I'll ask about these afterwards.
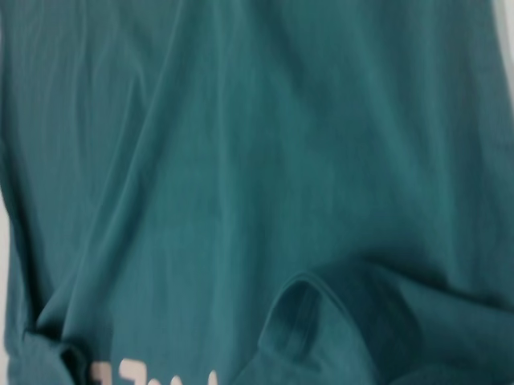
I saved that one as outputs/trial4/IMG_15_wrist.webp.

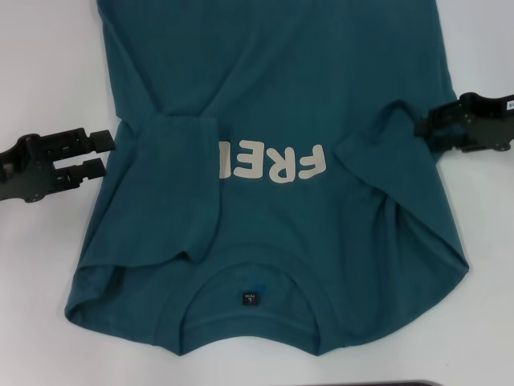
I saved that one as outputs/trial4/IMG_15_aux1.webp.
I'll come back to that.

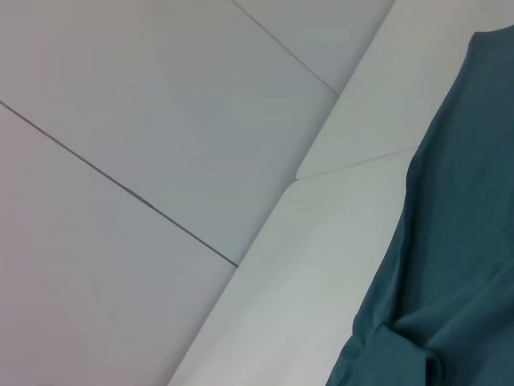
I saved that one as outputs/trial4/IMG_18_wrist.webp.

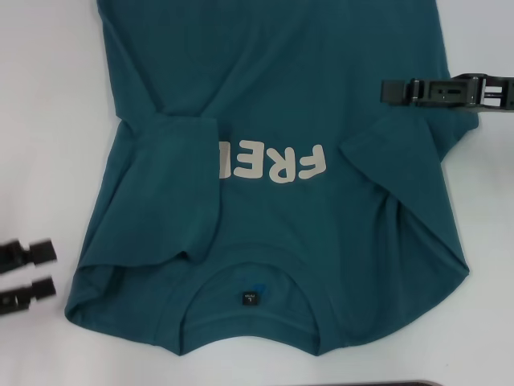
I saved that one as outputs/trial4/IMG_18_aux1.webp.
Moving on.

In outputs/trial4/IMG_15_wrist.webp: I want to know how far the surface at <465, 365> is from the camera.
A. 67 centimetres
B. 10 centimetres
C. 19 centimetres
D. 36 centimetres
C
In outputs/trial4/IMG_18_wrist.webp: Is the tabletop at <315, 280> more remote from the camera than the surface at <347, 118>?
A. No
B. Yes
A
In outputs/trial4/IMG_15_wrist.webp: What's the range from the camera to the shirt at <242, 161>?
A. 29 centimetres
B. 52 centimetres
A
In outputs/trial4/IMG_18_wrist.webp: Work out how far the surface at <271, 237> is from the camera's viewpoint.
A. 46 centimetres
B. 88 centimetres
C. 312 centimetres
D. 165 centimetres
B
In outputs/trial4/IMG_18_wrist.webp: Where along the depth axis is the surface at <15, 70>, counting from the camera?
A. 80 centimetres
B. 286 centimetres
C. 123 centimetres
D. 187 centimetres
A
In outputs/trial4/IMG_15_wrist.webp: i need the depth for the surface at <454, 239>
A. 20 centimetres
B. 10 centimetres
A
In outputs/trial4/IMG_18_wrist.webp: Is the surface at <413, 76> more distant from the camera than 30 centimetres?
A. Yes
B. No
A
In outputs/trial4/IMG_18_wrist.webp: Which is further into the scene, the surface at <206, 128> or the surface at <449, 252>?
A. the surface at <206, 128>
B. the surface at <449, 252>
A
